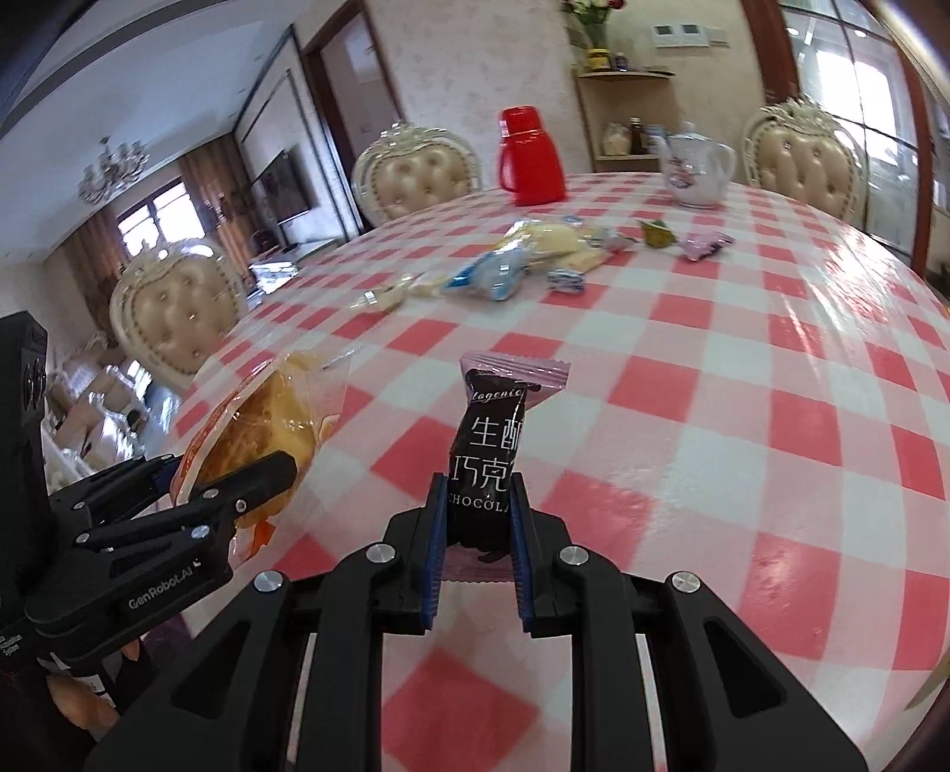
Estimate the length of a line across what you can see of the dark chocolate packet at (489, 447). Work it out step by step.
Physical size ≈ 5.7 cm
Opposite edges: (470, 547), (503, 377)
Size in the image = sqrt((503 - 470)^2 + (547 - 377)^2) = 173 px
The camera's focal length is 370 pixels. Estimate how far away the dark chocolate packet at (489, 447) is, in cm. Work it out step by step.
Depth = focal length * physical size / size in the image = 370 * 5.7 / 173 = 12.2 cm
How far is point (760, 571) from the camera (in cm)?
11.5
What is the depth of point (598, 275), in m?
0.374
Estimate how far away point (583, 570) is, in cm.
7.0
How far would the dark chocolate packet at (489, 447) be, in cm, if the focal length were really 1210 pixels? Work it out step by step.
Depth = focal length * physical size / size in the image = 1210 * 5.7 / 173 = 39.9 cm
